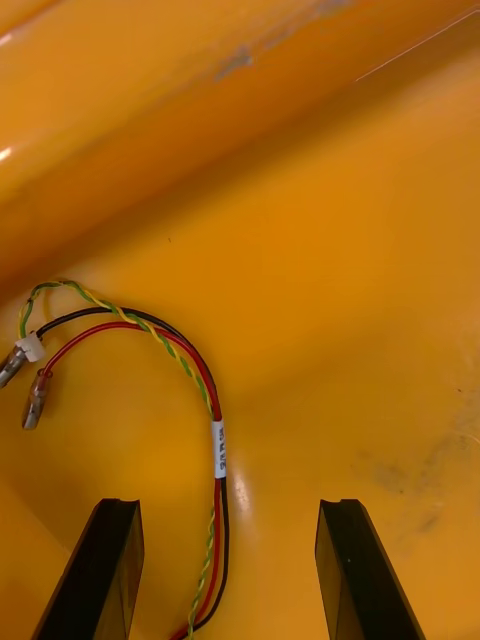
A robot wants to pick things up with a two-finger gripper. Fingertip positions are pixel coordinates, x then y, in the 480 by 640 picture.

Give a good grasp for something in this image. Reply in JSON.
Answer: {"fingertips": [[139, 367], [195, 312]]}

